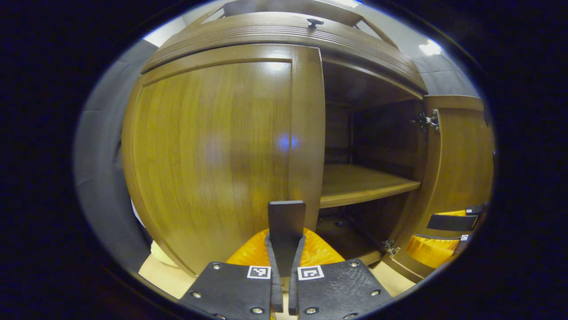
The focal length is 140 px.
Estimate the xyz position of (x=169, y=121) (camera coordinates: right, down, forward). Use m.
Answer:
(-0.121, -0.049, 0.112)

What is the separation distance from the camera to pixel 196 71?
10.6cm

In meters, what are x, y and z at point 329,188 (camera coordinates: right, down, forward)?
(0.087, 0.055, 0.239)

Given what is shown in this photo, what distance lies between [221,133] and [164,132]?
0.072m

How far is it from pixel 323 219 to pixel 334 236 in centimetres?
14.0

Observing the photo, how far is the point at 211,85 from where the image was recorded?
0.114 meters

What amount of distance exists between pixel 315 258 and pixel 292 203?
5.2 centimetres

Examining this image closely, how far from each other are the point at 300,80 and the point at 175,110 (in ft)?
0.450

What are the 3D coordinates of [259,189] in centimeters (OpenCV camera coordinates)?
(-2.2, 3.3, 14.0)

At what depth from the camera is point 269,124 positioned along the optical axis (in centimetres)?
13.0

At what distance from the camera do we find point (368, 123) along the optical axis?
418 mm

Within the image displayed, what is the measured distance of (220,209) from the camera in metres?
0.138

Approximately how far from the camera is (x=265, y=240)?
0.344ft

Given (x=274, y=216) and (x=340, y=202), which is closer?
(x=274, y=216)

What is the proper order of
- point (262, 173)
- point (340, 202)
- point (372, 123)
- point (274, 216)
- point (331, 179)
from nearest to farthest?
point (274, 216), point (262, 173), point (340, 202), point (331, 179), point (372, 123)

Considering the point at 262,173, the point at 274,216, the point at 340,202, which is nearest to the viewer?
the point at 274,216

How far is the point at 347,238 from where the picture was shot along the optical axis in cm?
42.8

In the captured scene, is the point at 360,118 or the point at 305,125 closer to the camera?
the point at 305,125

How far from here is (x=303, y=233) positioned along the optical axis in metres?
0.116

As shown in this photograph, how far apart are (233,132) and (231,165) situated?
0.118ft

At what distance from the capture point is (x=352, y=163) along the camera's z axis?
21.11 inches

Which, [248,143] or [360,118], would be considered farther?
[360,118]
